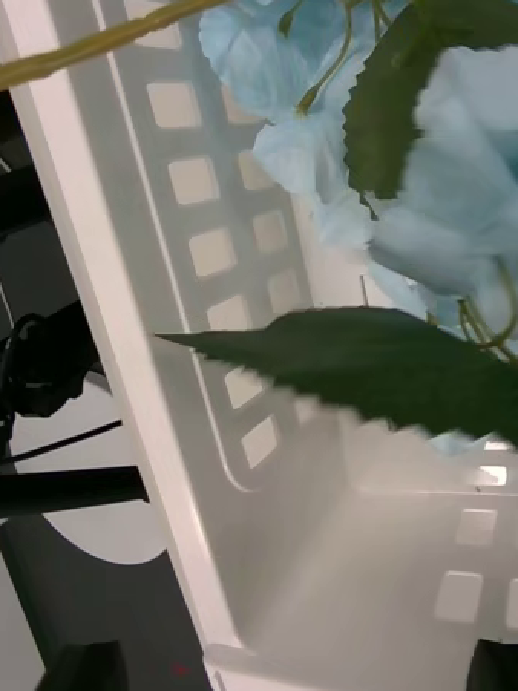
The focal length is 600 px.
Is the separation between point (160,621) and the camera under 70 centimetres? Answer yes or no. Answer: No
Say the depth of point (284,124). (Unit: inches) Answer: 7.4 inches
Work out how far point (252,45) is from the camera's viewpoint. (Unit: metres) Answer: 0.184 metres
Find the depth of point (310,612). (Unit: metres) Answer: 0.228 metres
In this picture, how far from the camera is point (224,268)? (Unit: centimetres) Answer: 22.2 centimetres
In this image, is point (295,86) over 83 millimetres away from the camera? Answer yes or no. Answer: Yes
